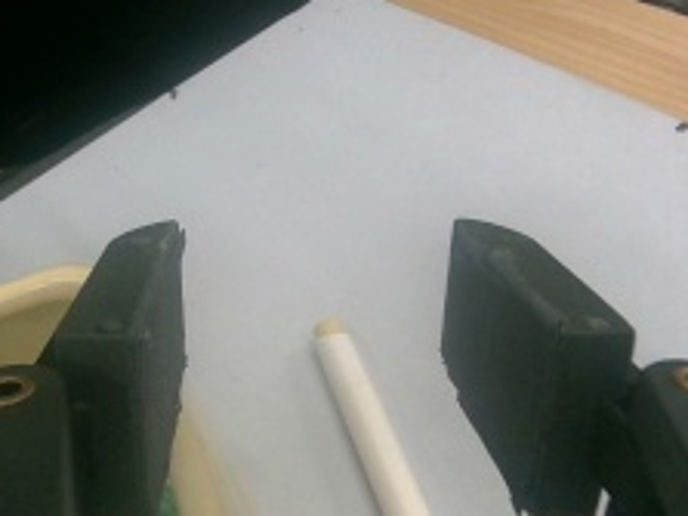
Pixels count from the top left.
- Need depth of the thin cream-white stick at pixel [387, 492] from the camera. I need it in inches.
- Its depth is about 7.8 in.
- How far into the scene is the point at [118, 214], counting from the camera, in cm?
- Maybe 29.1 cm.
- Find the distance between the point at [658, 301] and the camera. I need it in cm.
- Estimated at 24.1 cm.
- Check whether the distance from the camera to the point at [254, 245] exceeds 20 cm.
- Yes
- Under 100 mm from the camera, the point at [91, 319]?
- Yes
